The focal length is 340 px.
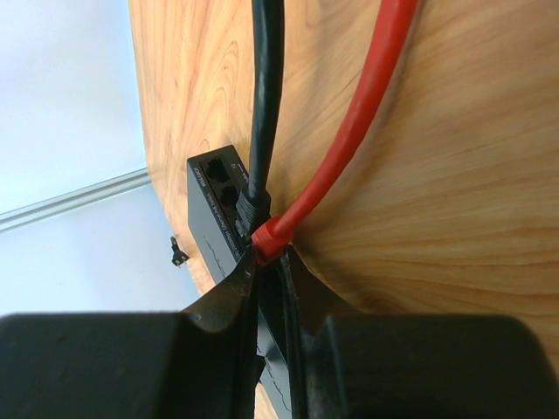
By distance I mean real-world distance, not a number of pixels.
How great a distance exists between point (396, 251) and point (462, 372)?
0.207ft

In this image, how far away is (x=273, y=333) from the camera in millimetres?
146

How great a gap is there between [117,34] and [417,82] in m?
0.35

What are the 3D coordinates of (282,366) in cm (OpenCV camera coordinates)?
(0.3, 7.1, 15.1)

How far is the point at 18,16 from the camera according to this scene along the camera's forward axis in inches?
10.51

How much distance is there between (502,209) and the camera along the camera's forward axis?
60mm

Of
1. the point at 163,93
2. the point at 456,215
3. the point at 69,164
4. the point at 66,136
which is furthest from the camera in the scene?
the point at 69,164

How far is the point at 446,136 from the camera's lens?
6.5 cm

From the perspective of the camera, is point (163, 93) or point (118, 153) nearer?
point (163, 93)

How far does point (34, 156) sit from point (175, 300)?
0.42m

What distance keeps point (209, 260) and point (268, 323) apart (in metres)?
0.09

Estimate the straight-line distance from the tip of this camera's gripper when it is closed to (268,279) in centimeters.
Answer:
1.2

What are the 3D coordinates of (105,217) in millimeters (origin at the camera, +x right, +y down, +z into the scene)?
(-382, 22, 754)

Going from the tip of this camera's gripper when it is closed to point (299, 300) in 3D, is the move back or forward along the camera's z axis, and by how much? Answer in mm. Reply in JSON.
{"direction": "back", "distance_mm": 64}

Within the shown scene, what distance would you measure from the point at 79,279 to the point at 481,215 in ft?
2.67

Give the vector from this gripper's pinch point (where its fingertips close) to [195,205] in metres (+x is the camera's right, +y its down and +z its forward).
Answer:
(-0.045, -0.022, 0.044)

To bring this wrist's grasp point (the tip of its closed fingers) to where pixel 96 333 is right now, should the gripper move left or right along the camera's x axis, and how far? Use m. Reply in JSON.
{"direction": "left", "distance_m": 0.016}

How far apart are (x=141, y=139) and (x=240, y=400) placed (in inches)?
23.52

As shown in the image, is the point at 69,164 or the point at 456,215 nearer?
the point at 456,215

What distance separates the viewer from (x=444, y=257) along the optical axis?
77mm

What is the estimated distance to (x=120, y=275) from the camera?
2.443 ft

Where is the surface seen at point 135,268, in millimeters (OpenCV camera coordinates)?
(-314, 136, 758)

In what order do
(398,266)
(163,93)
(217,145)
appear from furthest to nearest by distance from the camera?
(163,93), (217,145), (398,266)

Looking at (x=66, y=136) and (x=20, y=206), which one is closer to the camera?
(x=66, y=136)

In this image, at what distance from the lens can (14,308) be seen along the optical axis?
672 millimetres

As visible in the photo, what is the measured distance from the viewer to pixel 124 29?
1.079 feet

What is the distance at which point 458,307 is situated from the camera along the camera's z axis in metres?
0.08
